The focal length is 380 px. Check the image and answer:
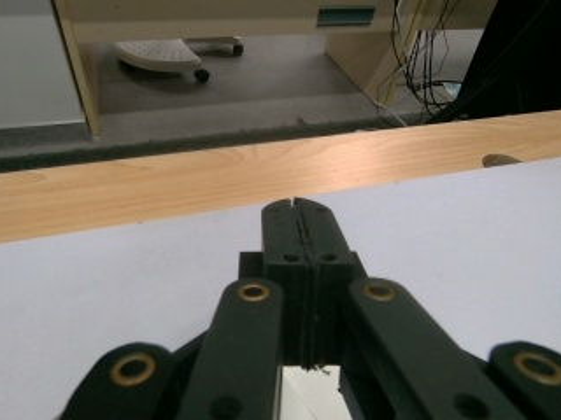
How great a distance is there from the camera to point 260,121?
1525 mm

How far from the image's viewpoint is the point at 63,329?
0.193m

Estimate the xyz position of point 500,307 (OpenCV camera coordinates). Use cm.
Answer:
(13.4, 6.0, 24.1)

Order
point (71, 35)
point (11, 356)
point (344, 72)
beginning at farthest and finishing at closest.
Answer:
1. point (344, 72)
2. point (71, 35)
3. point (11, 356)

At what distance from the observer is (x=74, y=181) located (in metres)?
0.302

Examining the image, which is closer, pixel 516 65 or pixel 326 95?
pixel 516 65

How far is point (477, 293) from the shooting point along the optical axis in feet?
0.809

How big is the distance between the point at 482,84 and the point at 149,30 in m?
1.109

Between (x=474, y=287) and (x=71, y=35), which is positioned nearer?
(x=474, y=287)

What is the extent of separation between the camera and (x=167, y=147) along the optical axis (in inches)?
52.76

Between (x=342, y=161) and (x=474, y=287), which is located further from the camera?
(x=342, y=161)

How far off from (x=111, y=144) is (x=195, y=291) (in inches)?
49.70

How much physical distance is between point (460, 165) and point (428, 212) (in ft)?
0.391

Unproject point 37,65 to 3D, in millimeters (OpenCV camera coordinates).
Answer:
(-735, -438, 1096)

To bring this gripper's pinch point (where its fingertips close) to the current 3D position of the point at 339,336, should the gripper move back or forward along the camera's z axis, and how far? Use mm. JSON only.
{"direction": "back", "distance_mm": 34}

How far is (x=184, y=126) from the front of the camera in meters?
1.442

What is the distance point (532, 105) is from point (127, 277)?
1.435 meters

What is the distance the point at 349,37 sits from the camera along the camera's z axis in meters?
1.799

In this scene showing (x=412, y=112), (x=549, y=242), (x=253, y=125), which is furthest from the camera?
(x=412, y=112)

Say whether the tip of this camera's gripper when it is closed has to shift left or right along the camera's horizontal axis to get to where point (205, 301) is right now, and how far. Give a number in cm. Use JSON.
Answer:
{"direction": "left", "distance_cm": 4.5}

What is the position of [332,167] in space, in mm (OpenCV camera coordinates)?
(47, -40, 355)

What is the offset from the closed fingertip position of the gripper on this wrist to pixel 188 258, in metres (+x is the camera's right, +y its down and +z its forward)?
(-0.060, 0.023, 0.123)

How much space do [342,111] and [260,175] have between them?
4.601 feet

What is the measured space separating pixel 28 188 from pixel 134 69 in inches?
64.56

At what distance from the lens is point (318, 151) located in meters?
0.370

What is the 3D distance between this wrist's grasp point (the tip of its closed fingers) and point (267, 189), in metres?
0.211

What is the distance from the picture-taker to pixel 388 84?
5.394 feet
